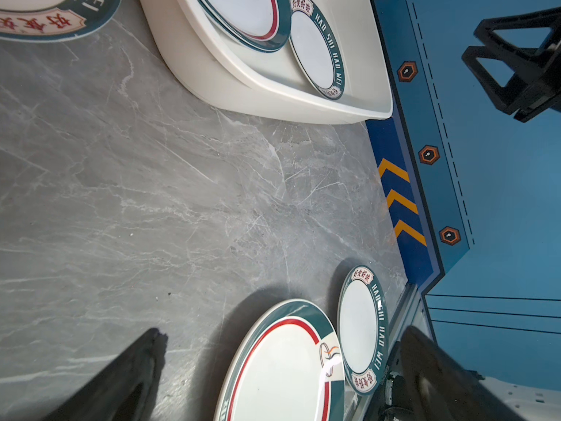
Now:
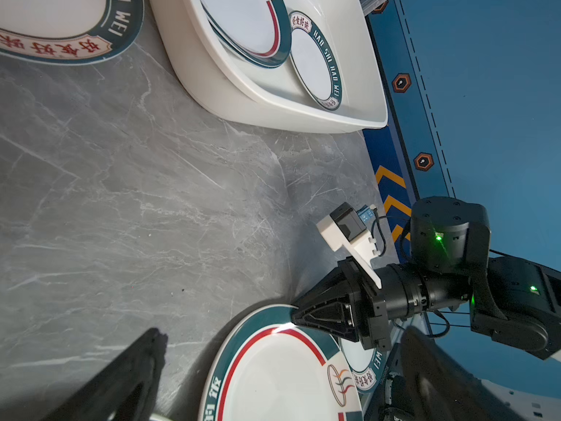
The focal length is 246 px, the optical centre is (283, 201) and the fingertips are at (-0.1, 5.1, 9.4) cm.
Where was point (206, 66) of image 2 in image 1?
[195, 48]
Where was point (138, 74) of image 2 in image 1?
[118, 55]
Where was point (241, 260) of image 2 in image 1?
[235, 260]
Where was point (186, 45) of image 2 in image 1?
[173, 25]
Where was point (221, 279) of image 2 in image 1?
[213, 280]
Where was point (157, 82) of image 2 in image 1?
[140, 65]
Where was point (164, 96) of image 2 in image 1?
[149, 81]
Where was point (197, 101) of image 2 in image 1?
[185, 86]
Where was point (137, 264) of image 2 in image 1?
[117, 267]
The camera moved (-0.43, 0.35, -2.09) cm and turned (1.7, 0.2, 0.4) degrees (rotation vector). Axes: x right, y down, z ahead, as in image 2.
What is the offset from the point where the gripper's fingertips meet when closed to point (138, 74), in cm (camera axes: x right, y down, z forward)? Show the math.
In image 1: (118, 55)
Lens distortion: small
With the camera's turn undone = (118, 55) rotated by (-1.7, -0.2, -0.4) degrees = (119, 66)
Disparity in x = 119 - 138 = -19 px
Pixels from centre = 119 - 283 = -164 px
Depth = (focal length * move right - pixels from centre * move ahead) / disparity = (246 * (-0.43) - (-164) * (-2.09)) / (-19) = (-105.78 - 342.76) / (-19) = -448.54 / (-19) = 23.6 cm
Right of the camera ~ -13.9 cm
Down from the camera ~ -11.4 cm
From the fingertips = (right, down, depth) - fingertips = (-13.9, -11.4, 23.6) - (-0.1, 5.1, 9.4) = (-13.8, -16.5, 14.2) cm
Between the fingers? no
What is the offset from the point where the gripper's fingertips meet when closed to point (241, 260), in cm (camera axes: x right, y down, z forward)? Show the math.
In image 1: (235, 260)
Lens distortion: small
With the camera's turn undone = (235, 260) rotated by (-1.7, -0.2, -0.4) degrees = (234, 268)
Disparity in y = 268 - 260 = 8 px, too small to triangulate
Estimated depth ~ 28.1 cm
Right of the camera ~ -4.8 cm
Down from the camera ~ 6.3 cm
From the fingertips = (right, down, depth) - fingertips = (-4.8, 6.3, 28.1) - (-0.1, 5.1, 9.4) = (-4.7, 1.2, 18.7) cm
Between the fingers? no
